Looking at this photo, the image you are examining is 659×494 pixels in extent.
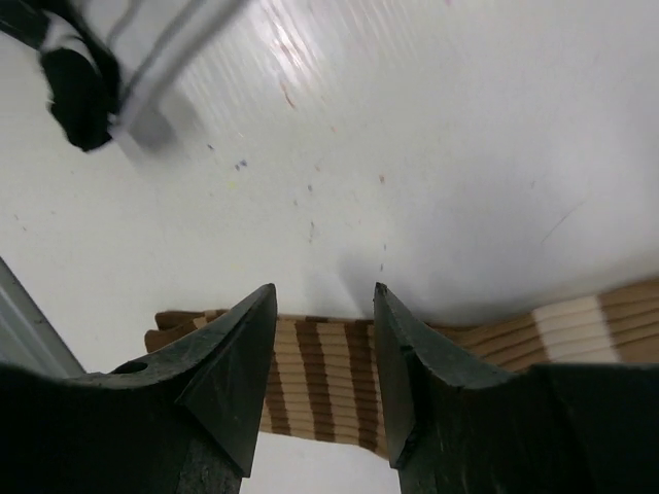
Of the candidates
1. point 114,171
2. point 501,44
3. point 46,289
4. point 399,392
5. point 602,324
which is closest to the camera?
point 399,392

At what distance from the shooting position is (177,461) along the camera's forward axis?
0.07 metres

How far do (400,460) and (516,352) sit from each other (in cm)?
10.2

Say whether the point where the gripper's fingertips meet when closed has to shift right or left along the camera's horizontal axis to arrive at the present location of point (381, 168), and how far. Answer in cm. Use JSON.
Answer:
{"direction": "right", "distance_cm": 2.3}

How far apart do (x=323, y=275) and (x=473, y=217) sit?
0.233 feet

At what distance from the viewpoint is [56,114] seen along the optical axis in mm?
155

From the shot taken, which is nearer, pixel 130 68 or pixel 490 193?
pixel 490 193

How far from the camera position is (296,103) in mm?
163

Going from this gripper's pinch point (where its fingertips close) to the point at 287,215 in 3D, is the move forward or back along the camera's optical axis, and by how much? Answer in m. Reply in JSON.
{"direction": "forward", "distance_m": 0.034}

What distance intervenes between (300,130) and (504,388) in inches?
5.68

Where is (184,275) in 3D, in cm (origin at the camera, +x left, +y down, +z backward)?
(8.0, 1.6, -21.1)

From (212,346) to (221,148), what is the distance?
11.3 cm

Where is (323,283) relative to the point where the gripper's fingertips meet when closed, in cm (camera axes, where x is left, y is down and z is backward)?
(0.1, 0.0, -4.1)

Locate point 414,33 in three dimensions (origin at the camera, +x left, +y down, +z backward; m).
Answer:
(-0.027, -0.075, -0.142)

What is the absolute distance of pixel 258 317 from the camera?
122mm

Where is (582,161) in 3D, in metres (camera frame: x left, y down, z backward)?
(-0.087, -0.030, -0.143)

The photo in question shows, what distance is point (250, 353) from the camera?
111 mm

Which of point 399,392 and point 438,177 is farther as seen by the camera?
point 438,177

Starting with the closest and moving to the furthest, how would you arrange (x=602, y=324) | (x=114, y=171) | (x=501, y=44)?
(x=501, y=44) → (x=602, y=324) → (x=114, y=171)

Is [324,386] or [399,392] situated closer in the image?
[399,392]

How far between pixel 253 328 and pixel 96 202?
0.485 ft

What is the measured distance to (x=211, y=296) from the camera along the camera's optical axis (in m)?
0.21

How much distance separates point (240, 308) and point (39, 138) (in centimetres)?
16.6

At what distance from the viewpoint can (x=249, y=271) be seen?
0.20m

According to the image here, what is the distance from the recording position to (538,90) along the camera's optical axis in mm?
139

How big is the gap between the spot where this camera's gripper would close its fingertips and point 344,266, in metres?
0.04

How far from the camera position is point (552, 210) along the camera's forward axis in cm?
15.2
